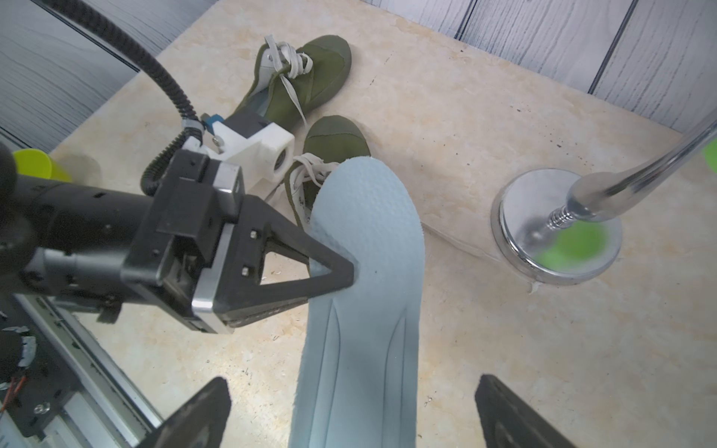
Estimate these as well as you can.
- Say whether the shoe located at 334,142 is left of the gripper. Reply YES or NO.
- YES
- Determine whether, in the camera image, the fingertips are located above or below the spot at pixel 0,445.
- above
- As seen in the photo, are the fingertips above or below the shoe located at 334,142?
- below
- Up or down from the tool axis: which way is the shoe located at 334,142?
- up
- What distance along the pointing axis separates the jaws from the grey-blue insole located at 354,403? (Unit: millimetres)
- 19 mm
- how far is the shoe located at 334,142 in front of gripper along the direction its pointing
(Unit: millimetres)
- 309 mm
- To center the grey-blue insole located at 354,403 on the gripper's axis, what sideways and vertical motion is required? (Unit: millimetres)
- left by 1 mm, down by 45 mm
